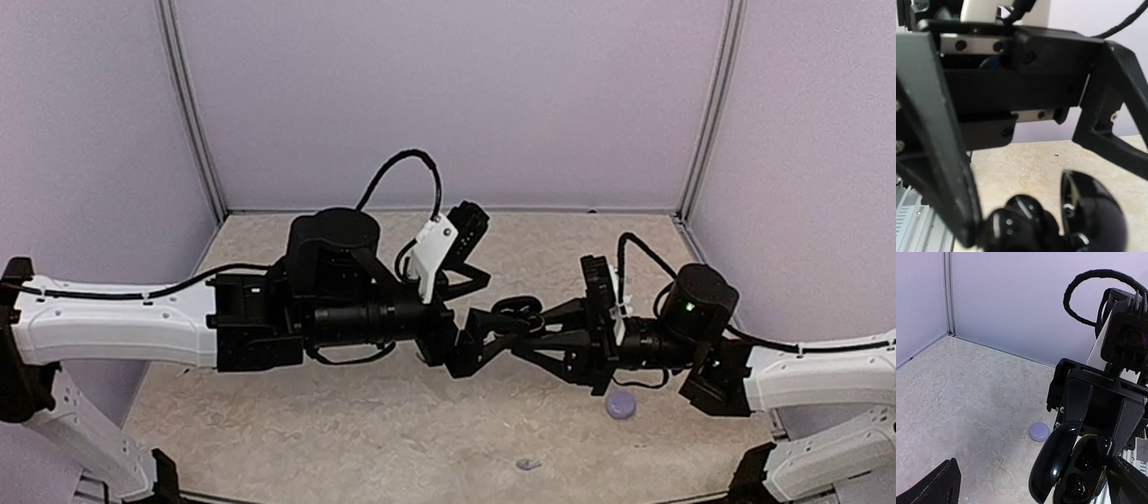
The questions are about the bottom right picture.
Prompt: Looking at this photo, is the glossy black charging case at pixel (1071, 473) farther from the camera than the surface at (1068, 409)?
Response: No.

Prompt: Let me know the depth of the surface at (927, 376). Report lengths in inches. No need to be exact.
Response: 22in.

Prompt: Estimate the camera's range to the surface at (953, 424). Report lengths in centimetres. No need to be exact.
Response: 43cm.

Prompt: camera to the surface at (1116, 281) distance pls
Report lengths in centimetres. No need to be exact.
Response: 46cm.

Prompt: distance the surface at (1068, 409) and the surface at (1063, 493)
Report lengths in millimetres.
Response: 60mm.

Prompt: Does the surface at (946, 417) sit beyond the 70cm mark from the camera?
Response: No.

